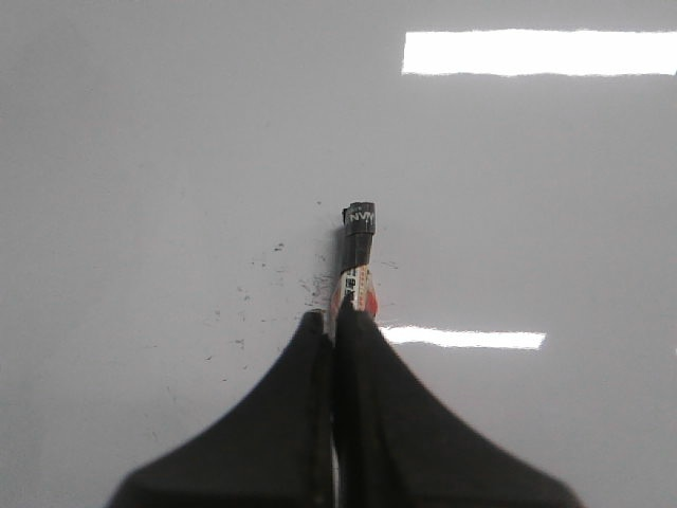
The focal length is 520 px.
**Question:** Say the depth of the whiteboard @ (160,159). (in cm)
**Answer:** Around 36 centimetres.

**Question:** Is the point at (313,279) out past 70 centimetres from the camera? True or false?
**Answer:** False.

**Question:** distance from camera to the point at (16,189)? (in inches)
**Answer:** Around 14 inches.

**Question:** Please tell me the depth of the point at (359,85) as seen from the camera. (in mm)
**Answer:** Around 377 millimetres.

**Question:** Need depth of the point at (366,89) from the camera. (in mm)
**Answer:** Around 377 millimetres.

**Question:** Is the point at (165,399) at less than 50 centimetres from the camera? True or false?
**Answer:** True.

